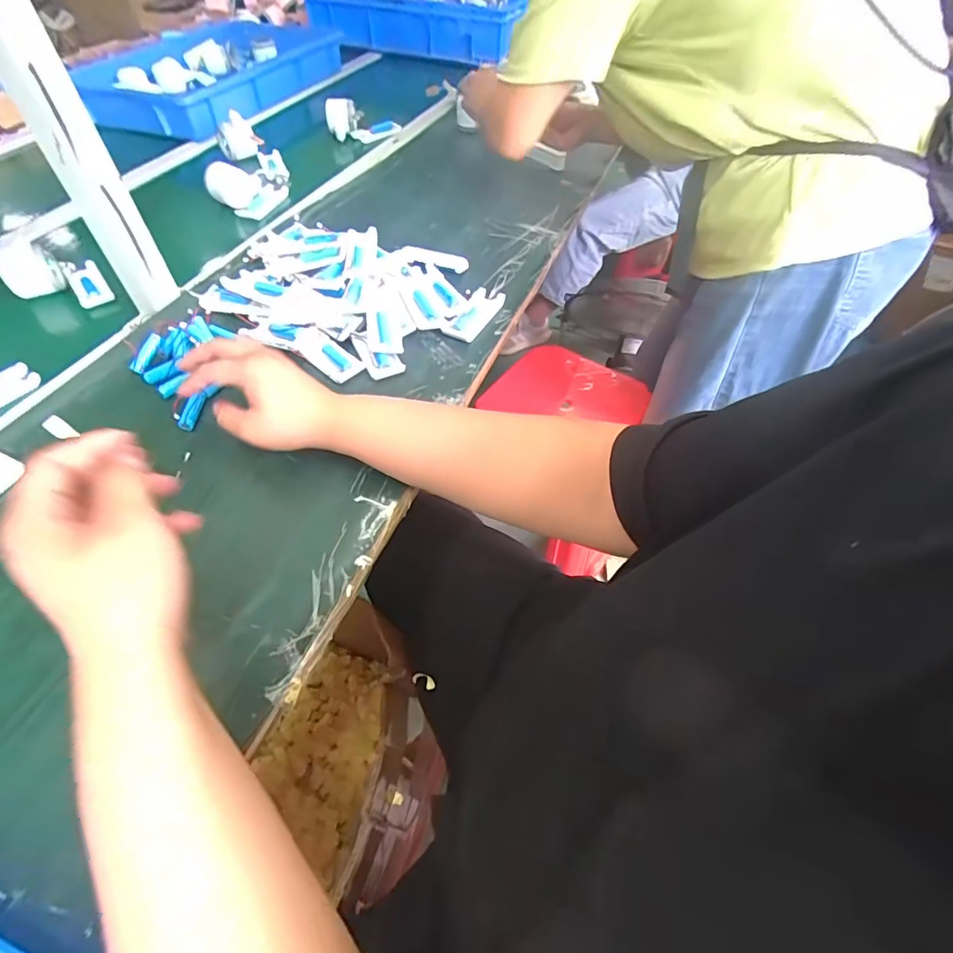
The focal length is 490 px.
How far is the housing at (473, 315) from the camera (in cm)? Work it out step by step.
Opposite edges: (497, 292), (452, 338)
Physical span: about 8.3 cm
Span in the image = sqrt((497 - 452)^2 + (338 - 292)^2) = 64 px
Distance from the camera = focal length * physical span / span in the image = 490 * 8.3 / 64 = 63.5 cm
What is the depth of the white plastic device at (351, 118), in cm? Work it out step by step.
Opposite edges: (325, 101), (393, 136)
Physical span: about 16.0 cm
Span in the image = sqrt((393 - 325)^2 + (136 - 101)^2) = 76 px
Distance from the camera = focal length * physical span / span in the image = 490 * 16.0 / 76 = 103.2 cm
